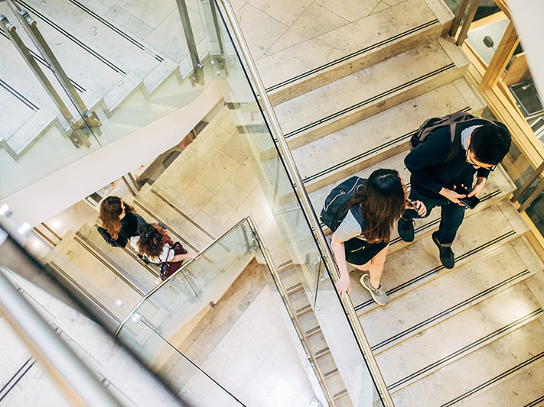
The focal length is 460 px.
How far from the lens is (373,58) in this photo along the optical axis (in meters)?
4.34

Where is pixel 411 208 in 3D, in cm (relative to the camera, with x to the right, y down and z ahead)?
(107, 3, 354)

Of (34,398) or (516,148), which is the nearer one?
(34,398)

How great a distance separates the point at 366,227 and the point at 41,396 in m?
1.98

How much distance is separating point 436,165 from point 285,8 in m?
2.39

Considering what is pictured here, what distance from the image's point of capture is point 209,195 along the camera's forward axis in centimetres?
758

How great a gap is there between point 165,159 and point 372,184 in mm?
5941

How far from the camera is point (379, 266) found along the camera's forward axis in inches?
147

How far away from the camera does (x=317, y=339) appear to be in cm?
595

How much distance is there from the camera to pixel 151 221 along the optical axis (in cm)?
758

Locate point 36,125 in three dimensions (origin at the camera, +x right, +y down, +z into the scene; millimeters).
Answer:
(-1854, -614, 3657)

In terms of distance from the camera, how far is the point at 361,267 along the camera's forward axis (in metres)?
3.79

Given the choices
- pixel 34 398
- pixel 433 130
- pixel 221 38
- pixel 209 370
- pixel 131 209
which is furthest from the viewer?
pixel 209 370

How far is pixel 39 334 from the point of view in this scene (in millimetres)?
907

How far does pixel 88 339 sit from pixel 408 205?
2.43 meters

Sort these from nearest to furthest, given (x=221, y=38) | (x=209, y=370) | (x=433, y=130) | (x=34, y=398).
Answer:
(x=34, y=398), (x=433, y=130), (x=221, y=38), (x=209, y=370)

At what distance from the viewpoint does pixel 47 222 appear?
24.4 ft

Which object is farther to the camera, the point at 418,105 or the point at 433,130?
the point at 418,105

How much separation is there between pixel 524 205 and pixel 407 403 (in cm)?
209

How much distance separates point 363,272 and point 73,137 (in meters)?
2.72

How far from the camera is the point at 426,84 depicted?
169 inches

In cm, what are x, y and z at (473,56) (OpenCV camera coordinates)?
(207, -151, 475)

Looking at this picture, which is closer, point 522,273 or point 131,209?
point 522,273
